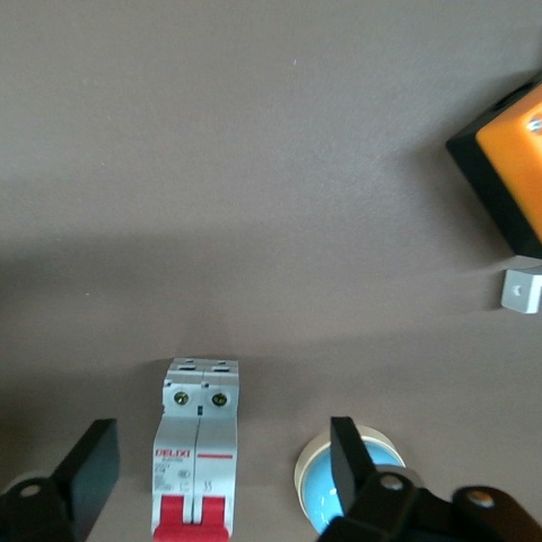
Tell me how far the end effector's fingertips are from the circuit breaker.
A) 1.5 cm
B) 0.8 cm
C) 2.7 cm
C)
